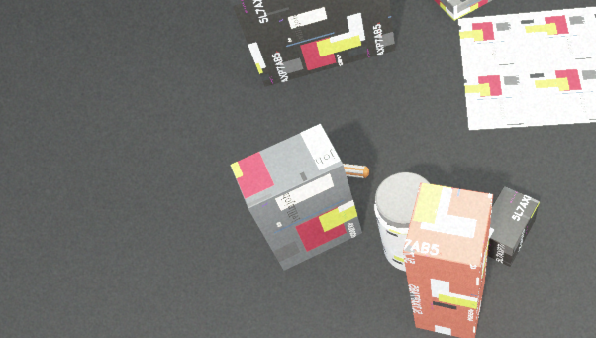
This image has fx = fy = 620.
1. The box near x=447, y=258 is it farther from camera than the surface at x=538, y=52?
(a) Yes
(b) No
(b)
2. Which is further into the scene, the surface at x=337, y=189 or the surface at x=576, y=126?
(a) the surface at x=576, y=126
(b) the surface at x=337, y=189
(a)
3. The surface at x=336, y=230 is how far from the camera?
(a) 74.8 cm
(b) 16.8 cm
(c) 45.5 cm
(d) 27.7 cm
(a)
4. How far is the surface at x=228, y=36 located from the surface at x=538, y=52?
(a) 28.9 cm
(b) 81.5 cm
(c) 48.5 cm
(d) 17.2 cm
(c)
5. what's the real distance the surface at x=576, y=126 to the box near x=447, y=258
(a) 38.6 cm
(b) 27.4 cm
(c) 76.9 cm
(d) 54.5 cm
(a)
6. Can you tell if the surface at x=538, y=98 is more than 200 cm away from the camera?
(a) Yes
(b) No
(b)
